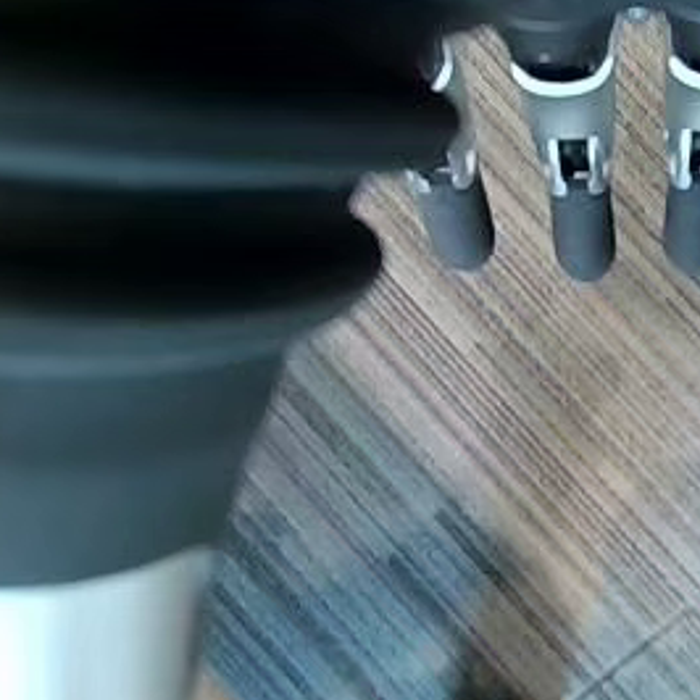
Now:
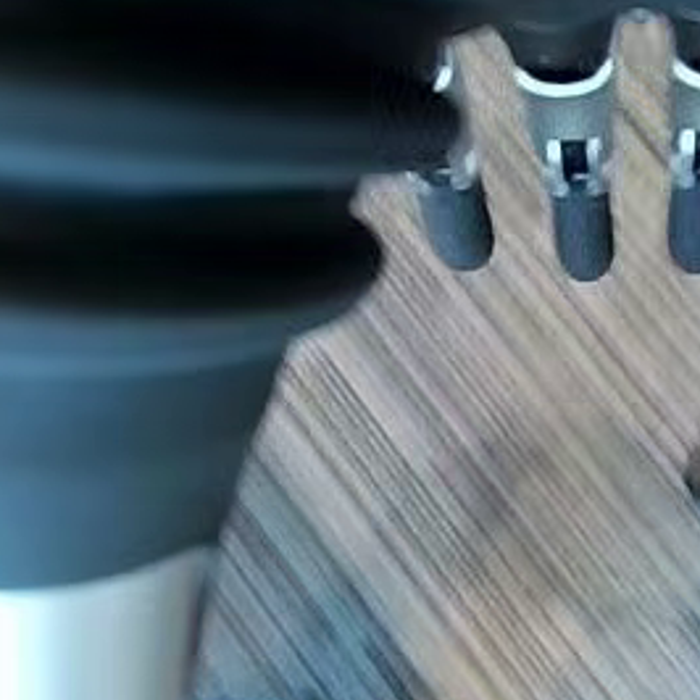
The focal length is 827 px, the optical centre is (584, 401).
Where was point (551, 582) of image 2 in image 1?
[601, 448]
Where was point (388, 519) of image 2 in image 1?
[447, 405]
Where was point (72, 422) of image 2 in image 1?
on the gripper
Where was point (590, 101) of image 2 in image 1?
on the gripper
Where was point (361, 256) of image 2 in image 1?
on the gripper
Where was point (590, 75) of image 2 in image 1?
on the gripper
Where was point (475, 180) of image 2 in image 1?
on the gripper
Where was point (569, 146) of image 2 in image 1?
on the gripper
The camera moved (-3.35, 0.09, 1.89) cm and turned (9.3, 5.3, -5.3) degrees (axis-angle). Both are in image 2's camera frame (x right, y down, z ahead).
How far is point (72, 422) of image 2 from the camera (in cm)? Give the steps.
Same point in image 1: it moves with the camera, so can't triangulate
Estimated depth ≈ 6.8 cm
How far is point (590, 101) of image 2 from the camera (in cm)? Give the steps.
Same point in image 1: it moves with the camera, so can't triangulate
Estimated depth ≈ 14.3 cm
